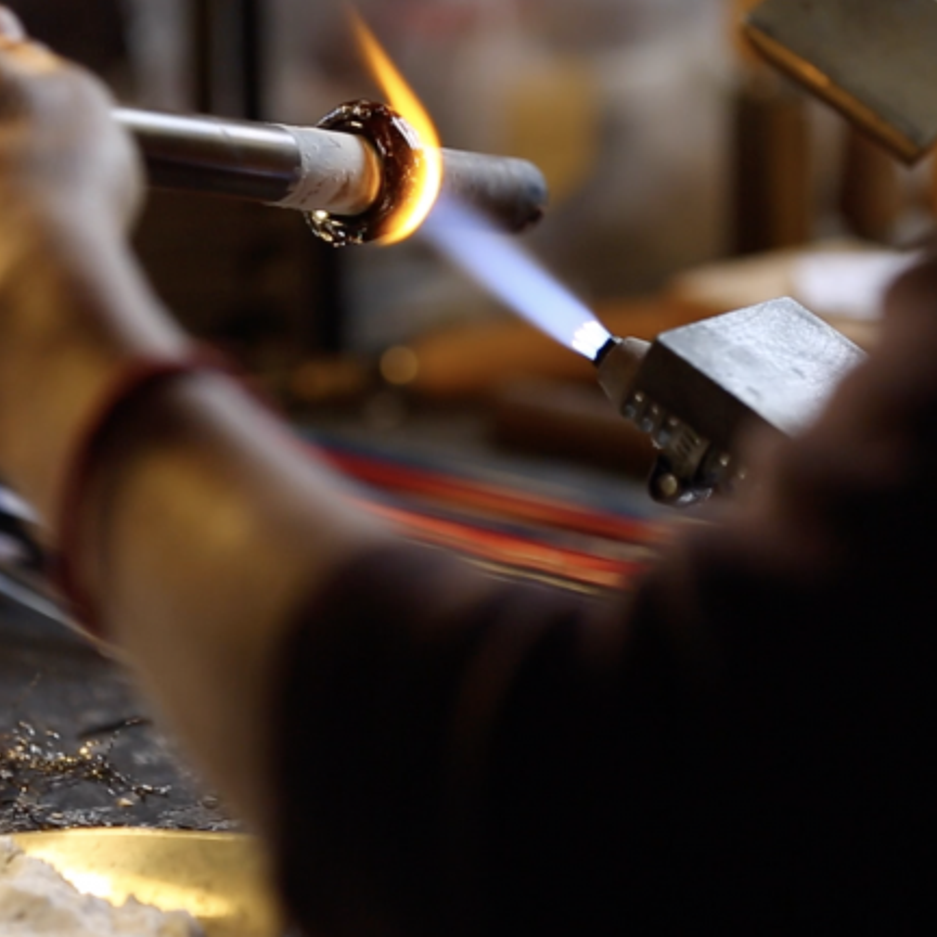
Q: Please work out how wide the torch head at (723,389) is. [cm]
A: approx. 4.7 cm
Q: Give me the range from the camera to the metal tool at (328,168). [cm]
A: approx. 67.0 cm
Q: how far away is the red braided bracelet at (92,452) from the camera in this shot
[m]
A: approx. 0.550 m
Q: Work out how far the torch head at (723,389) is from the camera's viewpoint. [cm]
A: approx. 63.1 cm
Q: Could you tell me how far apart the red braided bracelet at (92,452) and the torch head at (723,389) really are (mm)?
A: approx. 187 mm
